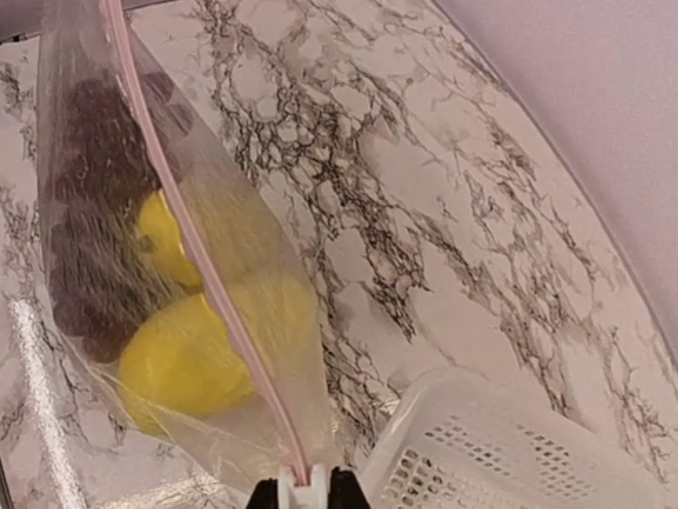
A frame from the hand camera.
Query: Is the spot at pixel column 261, row 105 nearer the camera than the spot at pixel column 392, row 3, or is it the reverse?
Result: the spot at pixel column 261, row 105
Query: how far away is the spot at pixel column 257, row 64 from the spot at pixel column 88, row 392
Measure in millimeters.
Result: 420 mm
Query: What's the distance from my viewpoint to the spot at pixel column 88, row 392 in millimeters?
Result: 348 mm
Query: What's the distance from my viewpoint to the spot at pixel column 469, row 211 in millimeters?
Result: 512 mm
Query: Estimate the camera's range to the spot at pixel column 361, row 294. Measure in millimeters.
Result: 442 mm
Query: How far is the spot at pixel column 533, row 112 from the spot at pixel column 361, row 294 in millimeters?
Result: 399 mm
